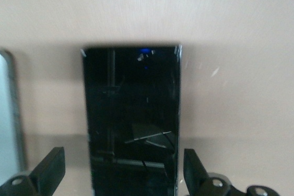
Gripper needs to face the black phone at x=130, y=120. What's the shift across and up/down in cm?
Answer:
The sideways and vertical offset from the gripper's axis to the black phone at x=130, y=120 is 0.4 centimeters right and 3.0 centimeters up.
